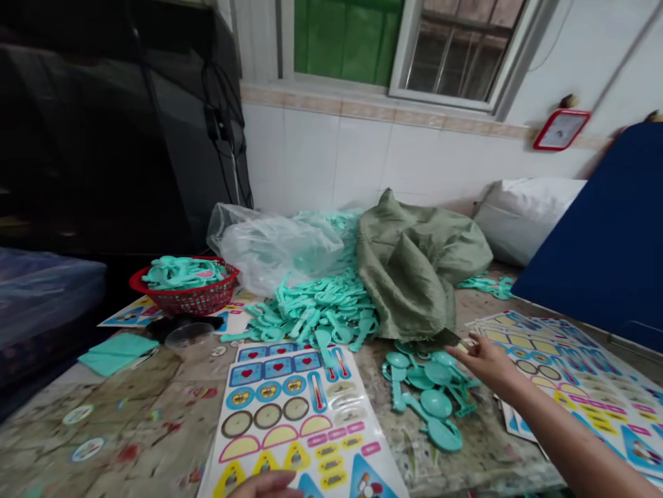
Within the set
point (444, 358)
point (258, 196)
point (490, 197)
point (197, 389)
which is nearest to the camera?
point (197, 389)

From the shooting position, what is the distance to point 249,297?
0.573 m

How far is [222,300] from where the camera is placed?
52.6cm

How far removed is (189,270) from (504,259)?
1129mm

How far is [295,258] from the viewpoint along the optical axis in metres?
0.654

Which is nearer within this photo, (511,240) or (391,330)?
(391,330)

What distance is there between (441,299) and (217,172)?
95.4 cm

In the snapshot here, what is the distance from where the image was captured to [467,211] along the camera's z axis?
0.993 meters

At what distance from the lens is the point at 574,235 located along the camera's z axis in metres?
0.503

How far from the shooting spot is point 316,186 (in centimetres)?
119.3

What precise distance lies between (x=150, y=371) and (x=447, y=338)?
1.762 ft

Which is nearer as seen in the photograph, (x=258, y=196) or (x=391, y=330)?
(x=391, y=330)

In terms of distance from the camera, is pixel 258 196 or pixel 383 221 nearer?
pixel 383 221

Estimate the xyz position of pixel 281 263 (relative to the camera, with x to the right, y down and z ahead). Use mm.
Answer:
(-127, 50, 569)

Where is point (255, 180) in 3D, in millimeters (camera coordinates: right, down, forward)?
(-384, -465, 1176)

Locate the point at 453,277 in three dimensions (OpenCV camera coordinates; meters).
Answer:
(0.401, 0.124, 0.670)

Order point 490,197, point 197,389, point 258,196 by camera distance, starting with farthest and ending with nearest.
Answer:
point 258,196
point 490,197
point 197,389

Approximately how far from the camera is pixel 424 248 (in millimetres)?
602

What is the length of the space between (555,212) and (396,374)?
3.123 ft

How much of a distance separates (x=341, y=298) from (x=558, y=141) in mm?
1498

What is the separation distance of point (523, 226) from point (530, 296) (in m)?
0.375

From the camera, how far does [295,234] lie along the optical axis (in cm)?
59.6

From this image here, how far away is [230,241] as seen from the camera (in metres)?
0.510
